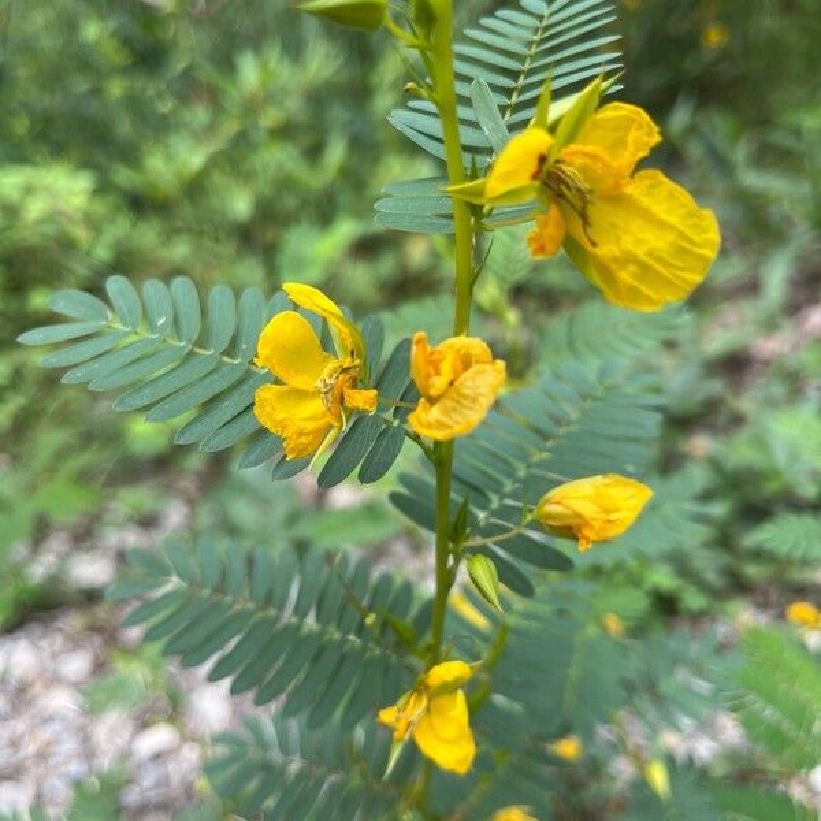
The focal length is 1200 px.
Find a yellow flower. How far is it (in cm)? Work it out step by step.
Location: (610, 207)
Edge pixels: (517, 136), (701, 278)
Span in the image = sqrt((701 - 517)^2 + (278 - 136)^2) = 232 px
True span: about 3.3 cm
Depth = focal length * true span / span in the image = 1200 * 3.3 / 232 = 17.1 cm
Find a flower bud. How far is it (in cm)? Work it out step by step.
Location: (593, 508)
Edge pixels: (538, 519), (652, 496)
Span in the image = sqrt((652 - 538)^2 + (519 - 496)^2) = 116 px
True span: about 1.8 cm
Depth = focal length * true span / span in the image = 1200 * 1.8 / 116 = 18.6 cm
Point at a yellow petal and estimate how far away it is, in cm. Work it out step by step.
Location: (646, 242)
Edge pixels: (568, 249), (720, 236)
Span in the image = sqrt((720 - 568)^2 + (249 - 236)^2) = 153 px
True span: about 2.2 cm
Depth = focal length * true span / span in the image = 1200 * 2.2 / 153 = 17.3 cm
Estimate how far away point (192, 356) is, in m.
0.21
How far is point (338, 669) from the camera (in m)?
0.23
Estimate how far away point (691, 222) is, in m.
0.17
